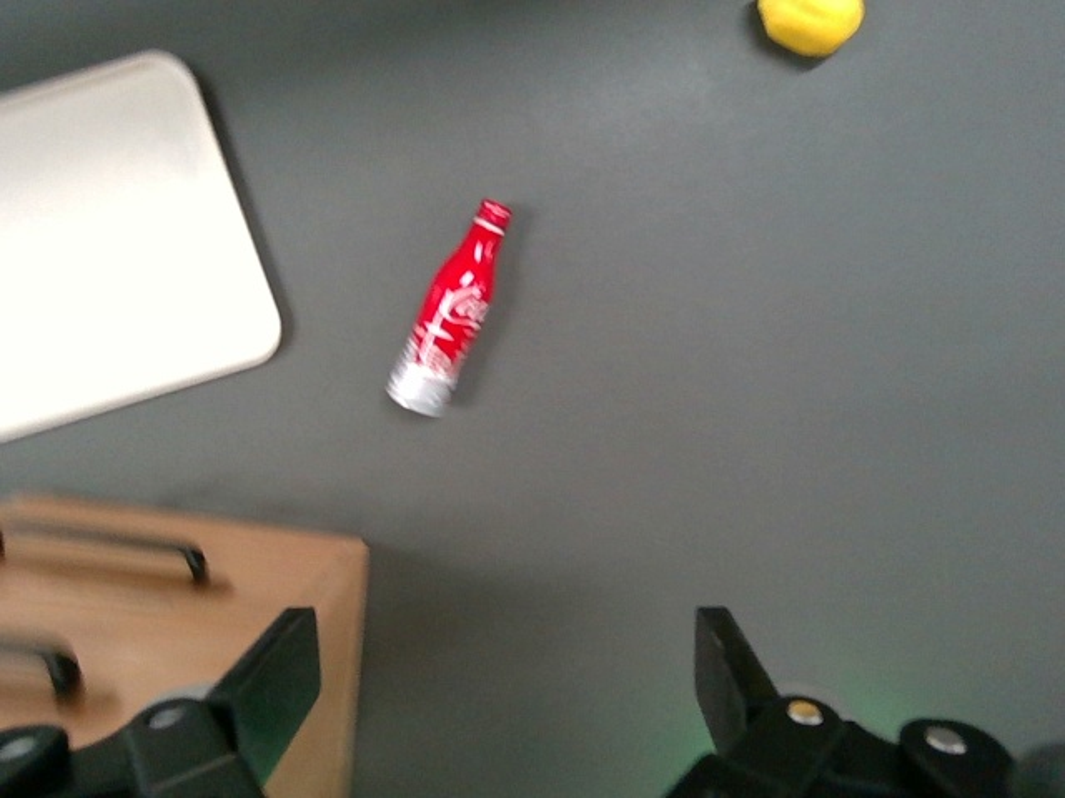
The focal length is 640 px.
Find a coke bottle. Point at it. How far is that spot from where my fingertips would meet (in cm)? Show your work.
Where the fingertips would meet: pixel (499, 620), depth ≈ 15.5 cm
Coke bottle: pixel (423, 381), depth ≈ 55.9 cm
Forward = object depth − fingertip depth = 55.9 − 15.5 = 40.4 cm
Right of the fingertips ≈ -9.2 cm
Down from the fingertips ≈ -6.9 cm
Total distance = √(forward² + right² + down²) = √(40.4² + (-9.2)² + (-6.9)²) = 42.0 cm
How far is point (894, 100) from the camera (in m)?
0.55
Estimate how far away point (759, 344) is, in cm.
58.5
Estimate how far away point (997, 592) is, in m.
0.63
